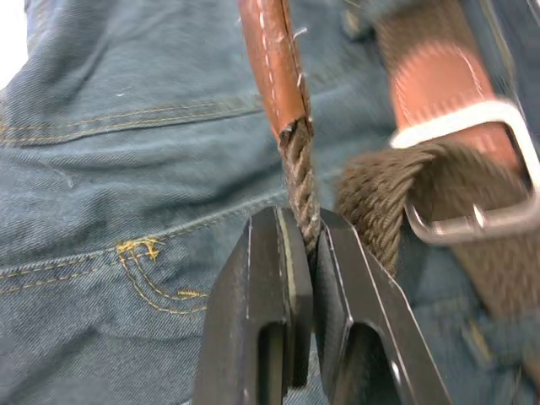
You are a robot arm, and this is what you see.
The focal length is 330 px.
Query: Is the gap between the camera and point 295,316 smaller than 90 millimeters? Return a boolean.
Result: True
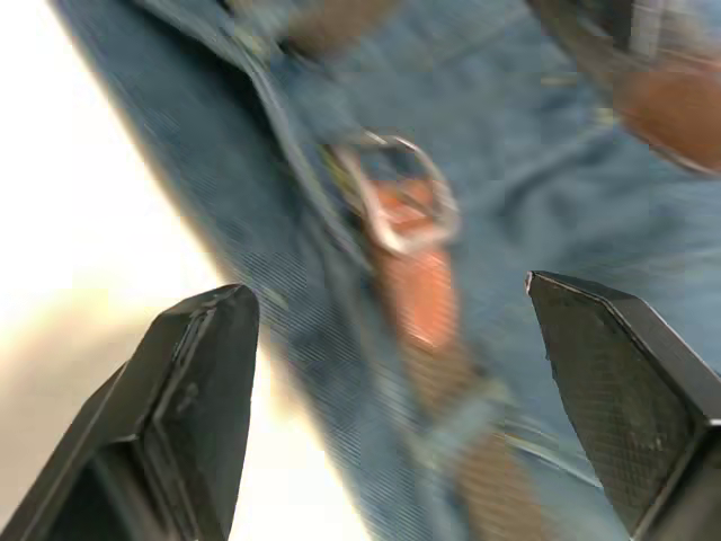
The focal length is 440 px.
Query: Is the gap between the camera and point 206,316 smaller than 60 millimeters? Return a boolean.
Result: False
